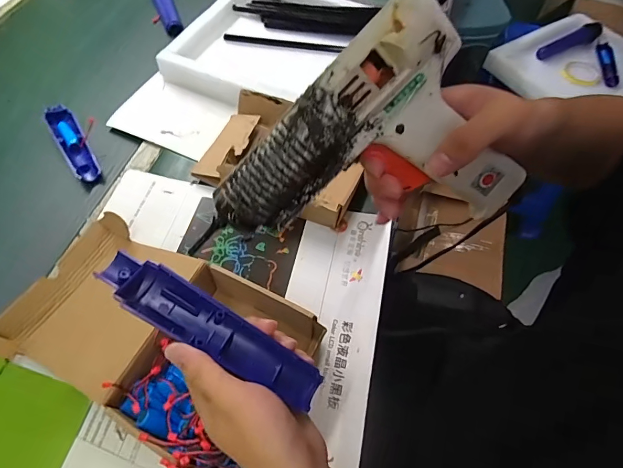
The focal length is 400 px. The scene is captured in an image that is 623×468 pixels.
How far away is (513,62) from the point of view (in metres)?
0.935

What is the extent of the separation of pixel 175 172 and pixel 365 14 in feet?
1.357

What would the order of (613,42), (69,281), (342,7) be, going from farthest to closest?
(613,42) → (342,7) → (69,281)

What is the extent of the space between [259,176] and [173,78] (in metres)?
0.483

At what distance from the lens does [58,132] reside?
0.586 meters

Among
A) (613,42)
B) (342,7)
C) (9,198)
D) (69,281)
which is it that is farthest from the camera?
(613,42)

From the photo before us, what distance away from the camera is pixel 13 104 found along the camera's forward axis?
650mm

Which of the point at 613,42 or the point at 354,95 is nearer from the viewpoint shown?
the point at 354,95

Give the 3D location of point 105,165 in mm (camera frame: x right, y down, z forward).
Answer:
(-306, -102, 600)

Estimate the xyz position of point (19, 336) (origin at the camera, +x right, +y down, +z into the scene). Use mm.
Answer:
(-305, 107, 422)

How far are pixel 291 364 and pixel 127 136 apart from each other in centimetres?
46.7

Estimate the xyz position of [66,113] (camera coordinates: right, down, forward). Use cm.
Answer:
(-36.7, -18.1, 60.5)

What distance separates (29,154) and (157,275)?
519 mm

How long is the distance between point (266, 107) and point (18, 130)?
40.8 centimetres

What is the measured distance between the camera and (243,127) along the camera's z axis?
0.571 metres

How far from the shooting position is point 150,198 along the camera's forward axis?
53.4 centimetres

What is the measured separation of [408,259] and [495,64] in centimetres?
50.3

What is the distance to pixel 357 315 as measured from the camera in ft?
1.479

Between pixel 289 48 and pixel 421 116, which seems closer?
pixel 421 116

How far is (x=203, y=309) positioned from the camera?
29.0cm

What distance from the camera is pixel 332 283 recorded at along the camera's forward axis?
1.539ft

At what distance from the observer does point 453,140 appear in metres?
0.249

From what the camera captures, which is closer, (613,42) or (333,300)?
(333,300)
